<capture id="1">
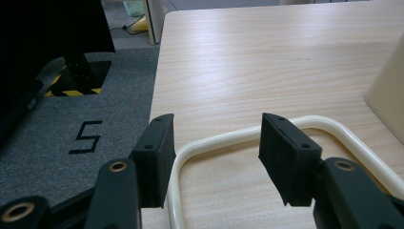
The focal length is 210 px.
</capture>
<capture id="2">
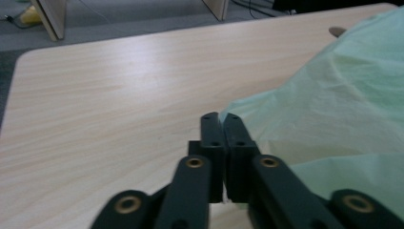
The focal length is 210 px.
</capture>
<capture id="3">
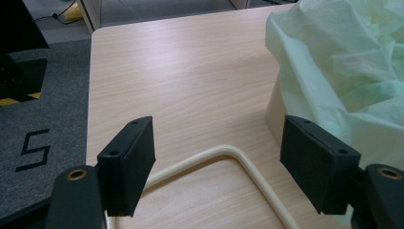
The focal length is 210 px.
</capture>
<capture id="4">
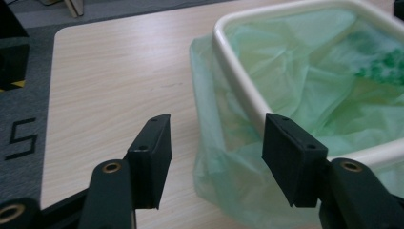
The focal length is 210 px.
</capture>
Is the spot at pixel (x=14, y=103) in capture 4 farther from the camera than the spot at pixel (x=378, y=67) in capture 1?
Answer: Yes
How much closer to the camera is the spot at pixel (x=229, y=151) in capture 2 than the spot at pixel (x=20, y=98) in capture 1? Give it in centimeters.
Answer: 96.3 cm
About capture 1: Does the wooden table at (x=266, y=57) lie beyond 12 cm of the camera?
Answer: Yes
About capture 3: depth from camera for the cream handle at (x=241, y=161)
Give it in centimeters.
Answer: 23.3 cm
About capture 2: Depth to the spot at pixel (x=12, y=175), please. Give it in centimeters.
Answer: 19.0 cm
